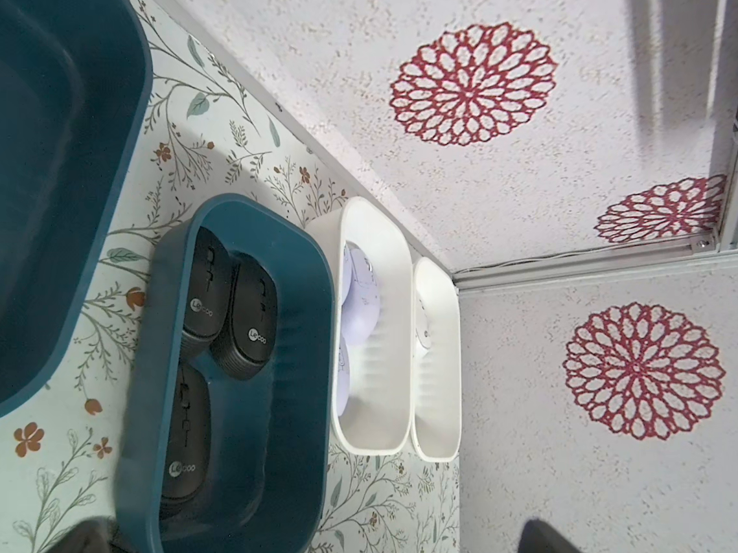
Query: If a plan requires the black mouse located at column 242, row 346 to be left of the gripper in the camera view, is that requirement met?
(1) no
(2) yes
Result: (2)
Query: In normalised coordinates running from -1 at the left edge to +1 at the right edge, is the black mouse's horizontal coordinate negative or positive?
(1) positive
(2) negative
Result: (2)
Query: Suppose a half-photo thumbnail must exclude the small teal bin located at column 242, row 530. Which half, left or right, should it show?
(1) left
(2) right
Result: (2)
